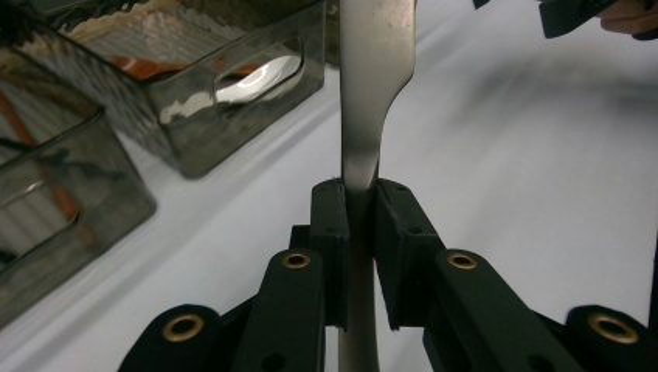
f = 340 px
i need the depth for the point at column 536, row 73
a) 18 cm
b) 32 cm
c) 105 cm
d) 58 cm
b) 32 cm
i need the depth for the point at column 374, row 56
a) 1 cm
b) 3 cm
c) 9 cm
d) 5 cm
c) 9 cm
i need the depth for the point at column 508, row 135
a) 14 cm
b) 51 cm
c) 26 cm
c) 26 cm
